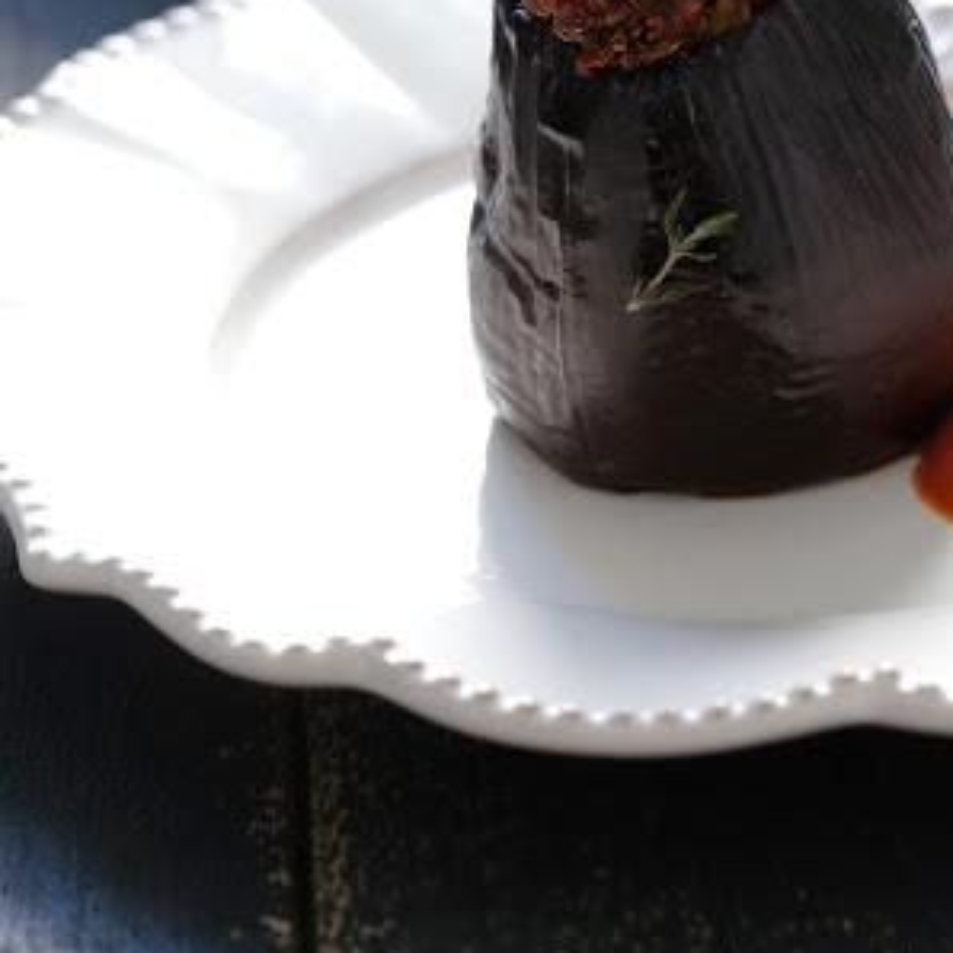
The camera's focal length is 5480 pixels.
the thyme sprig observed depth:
0.764 metres
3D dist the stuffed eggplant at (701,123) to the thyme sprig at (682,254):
0.019 metres
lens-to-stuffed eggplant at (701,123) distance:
0.766 metres
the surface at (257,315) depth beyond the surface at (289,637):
0.115 metres
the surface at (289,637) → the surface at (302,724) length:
0.038 metres
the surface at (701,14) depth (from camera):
0.769 metres
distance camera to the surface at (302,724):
0.758 metres
